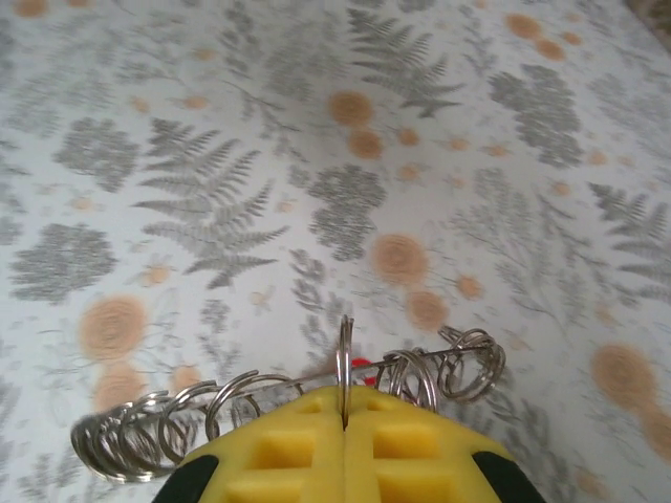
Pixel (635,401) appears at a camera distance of 27 centimeters.
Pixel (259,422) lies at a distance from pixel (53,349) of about 23 centimeters.
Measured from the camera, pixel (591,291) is 31 centimeters away.
